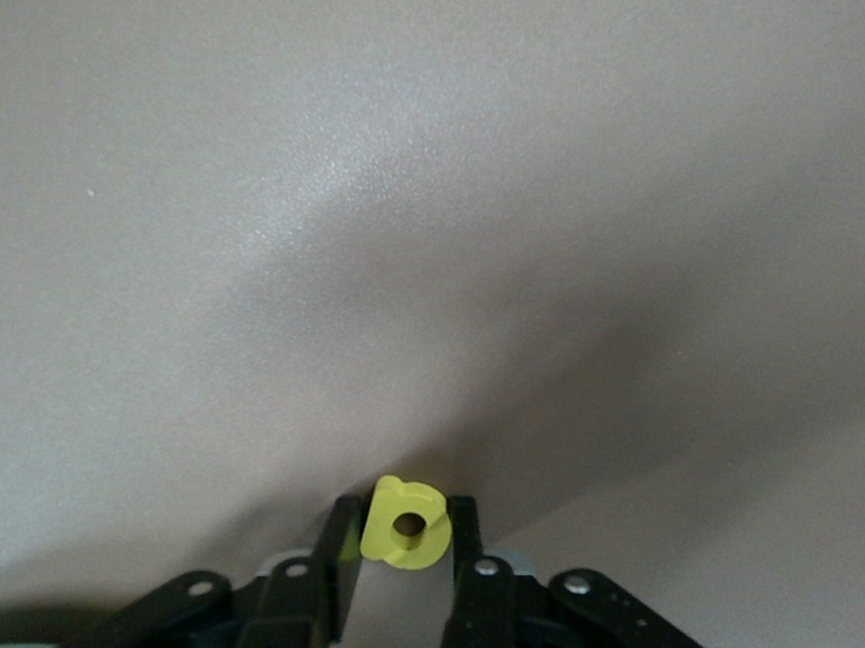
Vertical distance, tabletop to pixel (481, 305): 0.0in
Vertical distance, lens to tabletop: 5.7in
